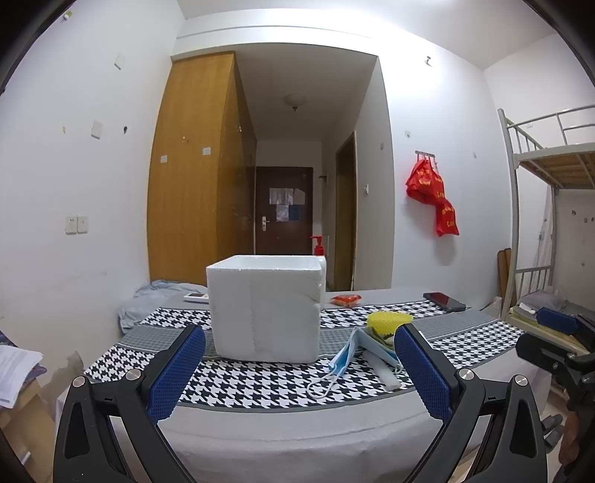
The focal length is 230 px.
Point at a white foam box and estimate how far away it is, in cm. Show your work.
Pixel: (265, 310)
Edges: (209, 309), (321, 309)
Size in pixels = 321 - 209 = 112 px
Real size ≈ 17.5 cm
Depth = focal length * real size / size in pixels = 230 * 17.5 / 112 = 35.9 cm
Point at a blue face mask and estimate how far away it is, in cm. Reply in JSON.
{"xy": [348, 355], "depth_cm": 32.7}
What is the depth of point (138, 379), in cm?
5.9
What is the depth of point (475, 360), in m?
0.293
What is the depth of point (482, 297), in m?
1.726
